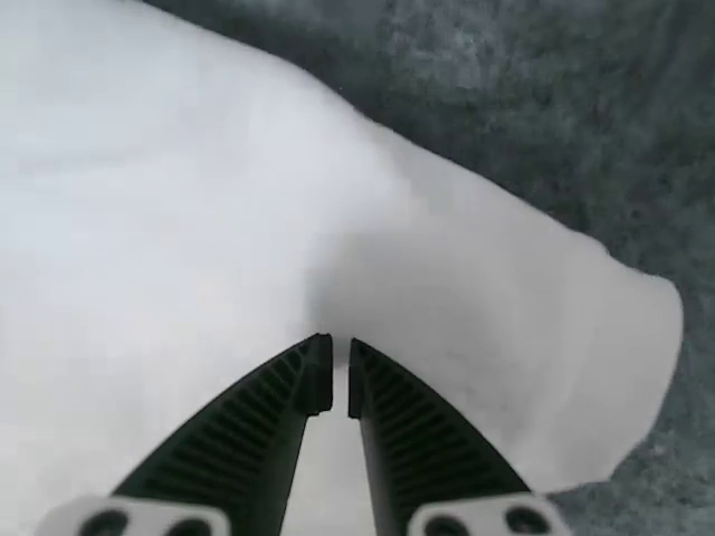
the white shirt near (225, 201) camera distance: 13 cm
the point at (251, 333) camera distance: 15 cm
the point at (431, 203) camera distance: 13 cm
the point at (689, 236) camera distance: 14 cm
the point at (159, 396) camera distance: 15 cm
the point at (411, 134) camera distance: 13 cm
